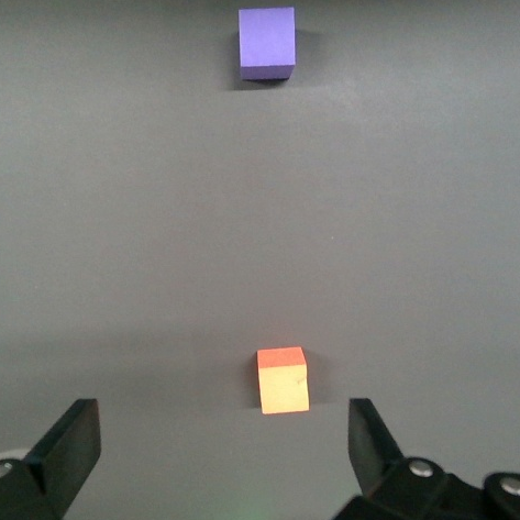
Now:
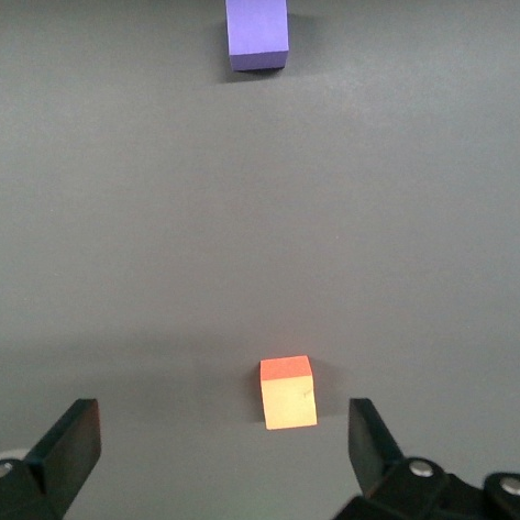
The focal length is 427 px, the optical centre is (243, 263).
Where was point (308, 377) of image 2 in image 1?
[302, 366]
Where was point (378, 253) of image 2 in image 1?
[370, 254]
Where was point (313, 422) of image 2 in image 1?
[306, 408]
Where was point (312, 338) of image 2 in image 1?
[306, 330]
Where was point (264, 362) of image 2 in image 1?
[261, 352]
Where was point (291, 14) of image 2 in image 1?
[298, 30]
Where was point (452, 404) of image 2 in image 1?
[432, 394]
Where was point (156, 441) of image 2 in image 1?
[156, 425]
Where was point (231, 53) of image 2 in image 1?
[242, 65]
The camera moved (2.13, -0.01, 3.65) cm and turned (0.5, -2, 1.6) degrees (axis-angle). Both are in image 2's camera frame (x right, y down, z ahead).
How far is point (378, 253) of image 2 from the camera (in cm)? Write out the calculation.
Same point in image 1: (370, 254)
Lens distortion: small
With the camera's turn undone = (370, 254) rotated by (-0.5, 2, -1.6) degrees = (386, 254)
Disparity in x = 386 - 378 = 8 px, too small to triangulate
Depth ~ 52.3 cm
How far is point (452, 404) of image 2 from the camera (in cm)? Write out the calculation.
Same point in image 1: (432, 394)
Lens distortion: small
With the camera's turn undone = (432, 394) rotated by (-0.5, 2, -1.6) degrees = (454, 395)
Disparity in y = 395 - 404 = -9 px, too small to triangulate
Depth ~ 55.2 cm
